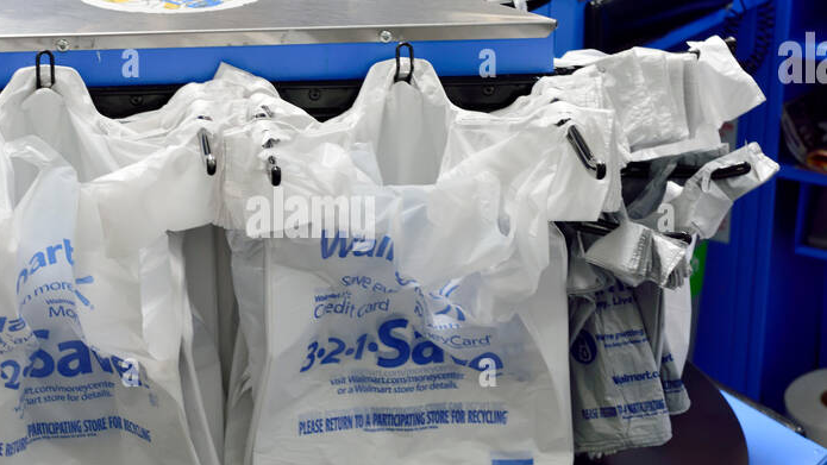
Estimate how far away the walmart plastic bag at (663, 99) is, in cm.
178.8
